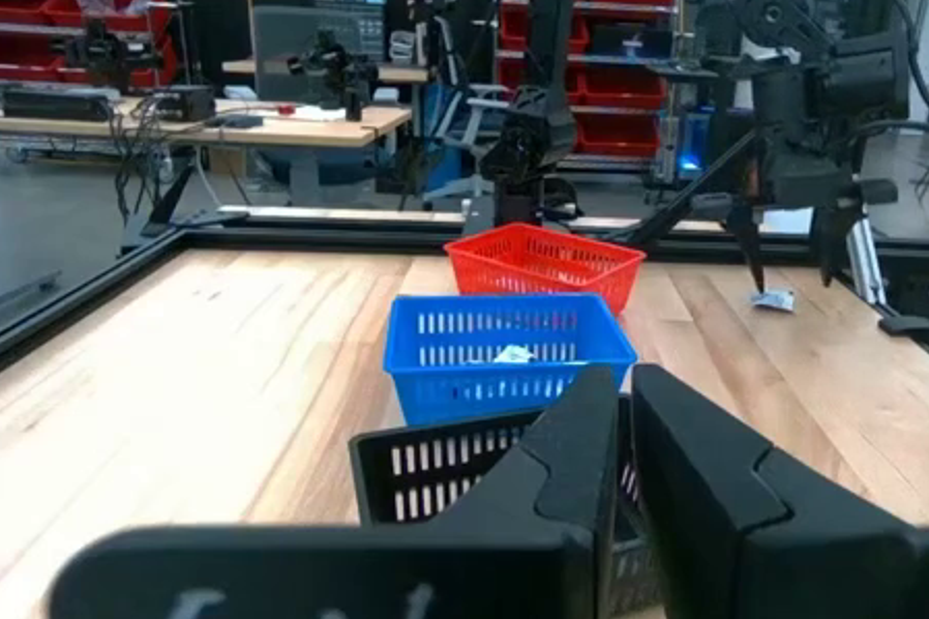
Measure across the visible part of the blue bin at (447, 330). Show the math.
Physical span: about 15.7 cm
Edge pixels: (385, 360), (636, 356)
Span in the image = sqrt((636 - 385)^2 + (360 - 356)^2) = 251 px
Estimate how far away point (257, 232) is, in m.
0.78
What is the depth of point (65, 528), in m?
0.33
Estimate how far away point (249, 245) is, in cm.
76.9
